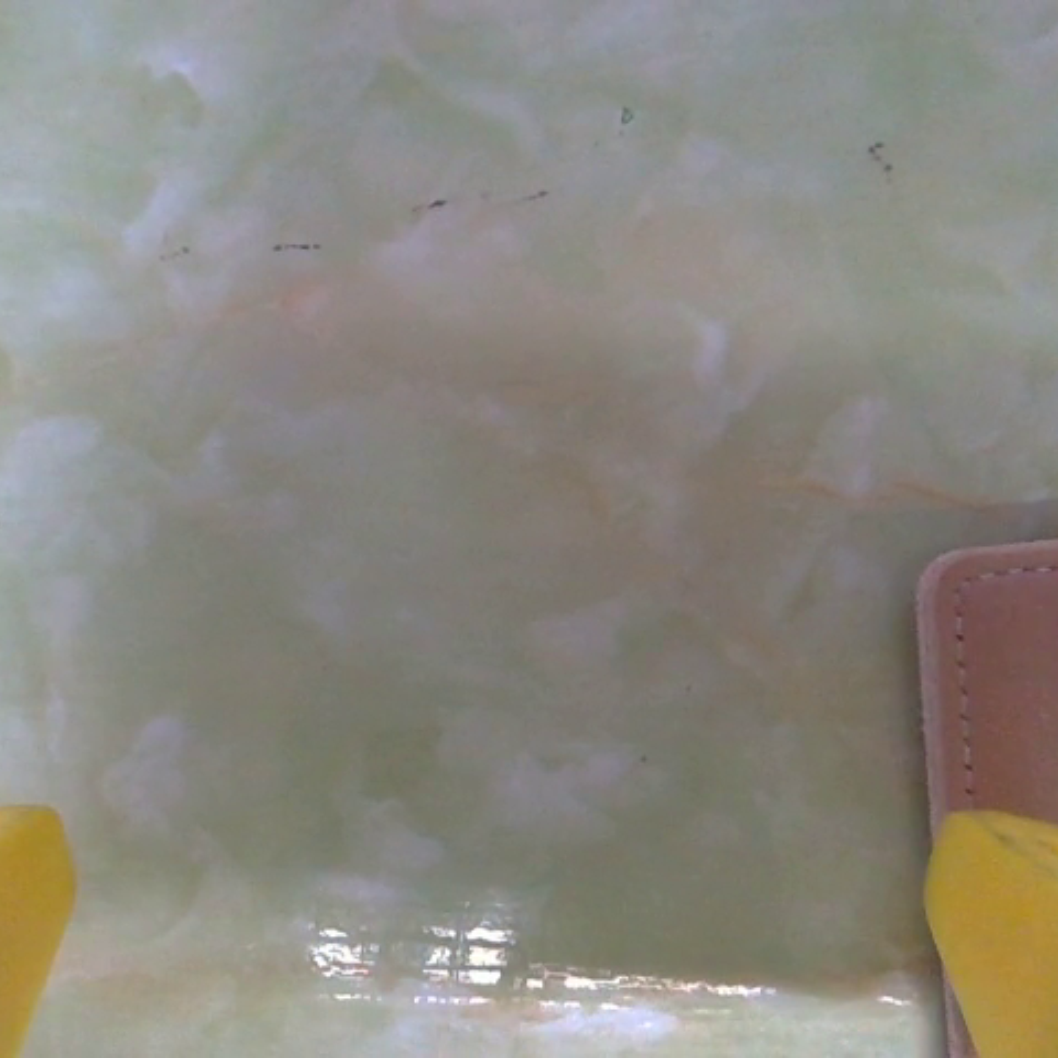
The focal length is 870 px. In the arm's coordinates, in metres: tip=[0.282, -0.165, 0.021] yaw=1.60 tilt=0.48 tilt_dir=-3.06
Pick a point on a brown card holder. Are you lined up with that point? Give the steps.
Brown card holder: pixel (999, 638)
Where the gripper would land: (499, 773)
Gap right in the picture ~ 0.059 m
Gap up in the picture ~ 0.017 m
Picture right, in the arm's axes = (cos(yaw), sin(yaw)) = (cos(1.60), sin(1.60)) = (-0.029, 1.000)
Picture up, in the arm's axes = (-sin(yaw), cos(yaw)) = (-1.000, -0.029)
Move = gap right * picture right + gap up * picture up = 0.059 * (-0.029, 1.000) + 0.017 * (-1.000, -0.029) = (-0.019, 0.059) m
Goal = tip + move = (0.282, -0.165) + (-0.019, 0.059) = (0.263, -0.106) m
Length of the move = sqrt((-0.019)**2 + 0.059**2) = 0.062 m
Lined up (within 0.02 m)? 0.062 >= 0.02, so no
